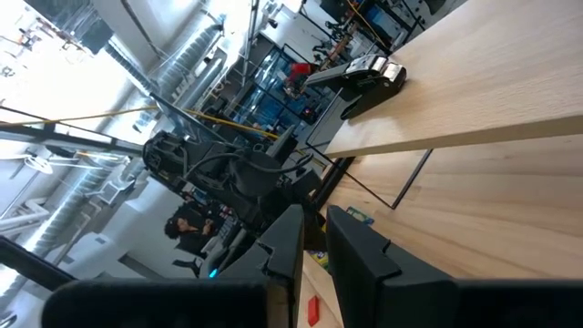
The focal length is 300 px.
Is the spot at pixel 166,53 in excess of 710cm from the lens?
No

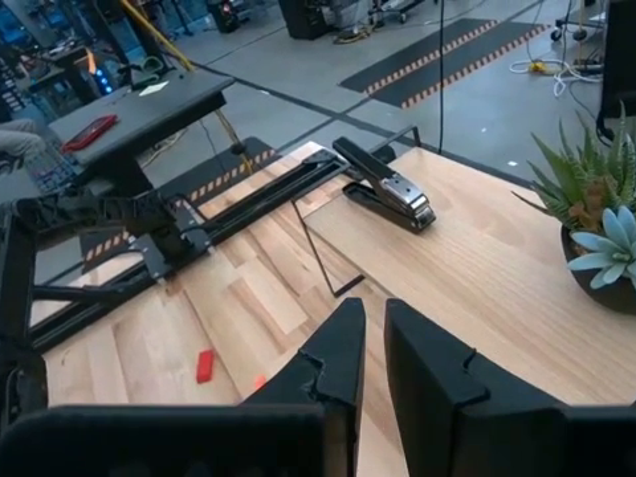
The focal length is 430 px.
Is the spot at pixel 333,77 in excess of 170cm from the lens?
Yes

